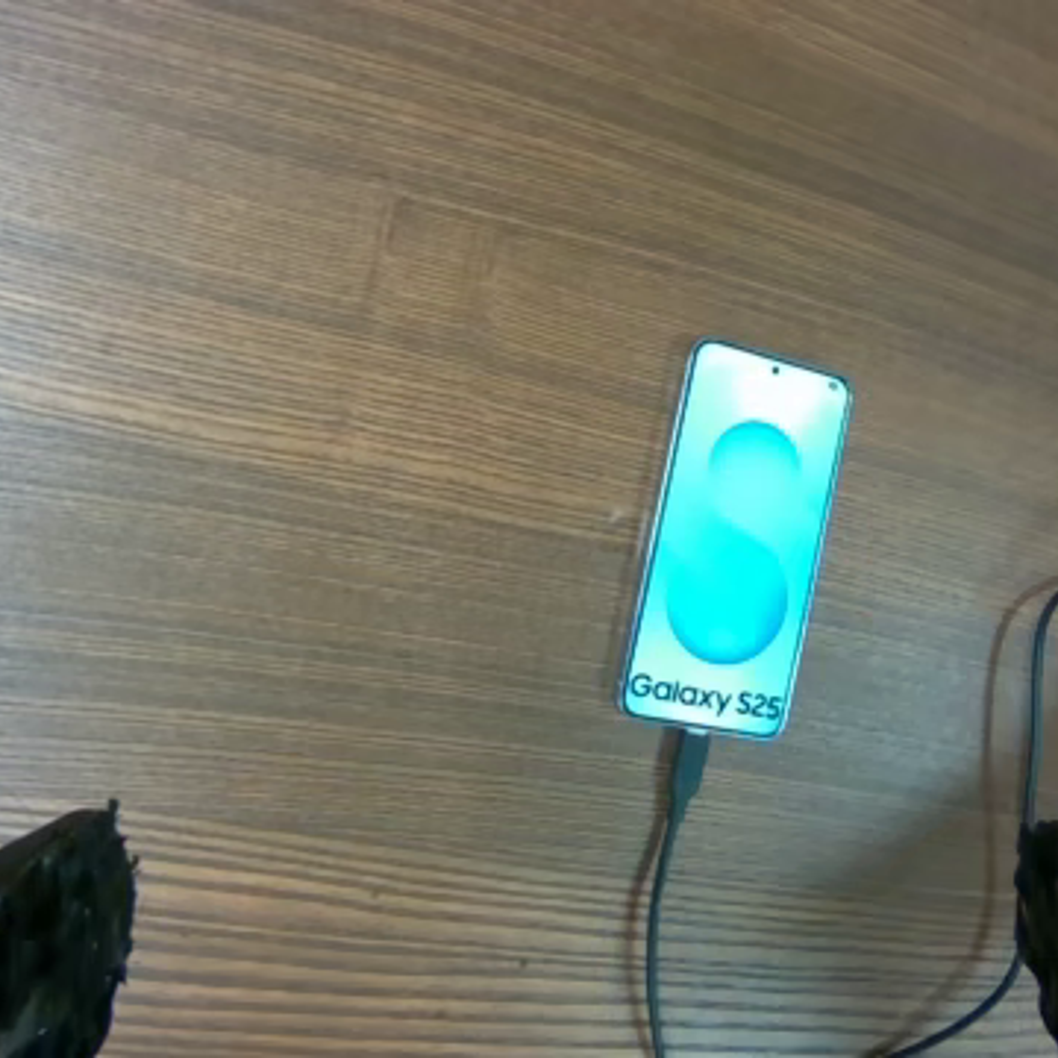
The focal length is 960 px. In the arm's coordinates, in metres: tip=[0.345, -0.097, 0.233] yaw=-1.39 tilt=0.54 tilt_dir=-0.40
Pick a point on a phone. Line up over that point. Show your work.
Phone: pixel (756, 442)
Where the gripper would land: (367, 618)
Gap right in the image: about 0.146 m
Gap up in the image: about 0.066 m
Image right, in the arm's axes = (cos(yaw), sin(yaw)) = (cos(-1.39), sin(-1.39)) = (0.180, -0.984)
Image up, in the arm's axes = (-sin(yaw), cos(yaw)) = (0.984, 0.180)
Move = gap right * image right + gap up * image up = 0.146 * (0.180, -0.984) + 0.066 * (0.984, 0.180) = (0.091, -0.132) m
Goal = tip + move = (0.345, -0.097) + (0.091, -0.132) = (0.436, -0.229) m
Distance to move = sqrt(0.091^2 + (-0.132)^2) = 0.160 m
Lined up before the move (within 0.02 m)? 0.160 >= 0.02, so no
